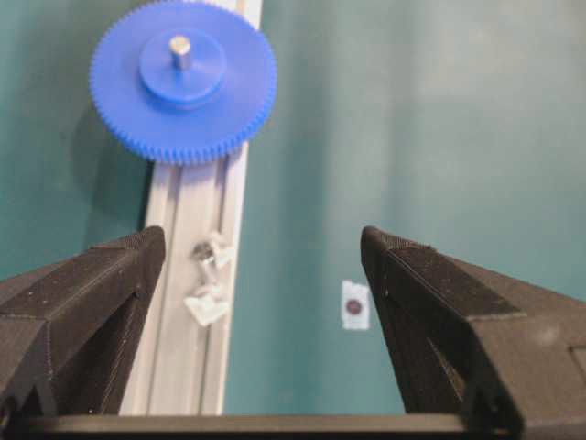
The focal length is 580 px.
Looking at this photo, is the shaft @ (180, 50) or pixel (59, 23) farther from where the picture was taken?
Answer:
pixel (59, 23)
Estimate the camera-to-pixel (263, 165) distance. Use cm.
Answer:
about 41.2 centimetres
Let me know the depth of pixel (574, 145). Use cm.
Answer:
about 42.8 centimetres
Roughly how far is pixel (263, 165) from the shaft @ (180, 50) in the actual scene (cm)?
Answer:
about 10.3 centimetres
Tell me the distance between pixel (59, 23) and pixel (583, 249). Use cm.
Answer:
about 41.1 centimetres
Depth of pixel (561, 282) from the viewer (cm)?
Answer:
about 38.5 centimetres
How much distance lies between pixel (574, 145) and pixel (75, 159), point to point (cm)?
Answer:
about 36.1 centimetres
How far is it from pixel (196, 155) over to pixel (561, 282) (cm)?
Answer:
about 25.3 centimetres
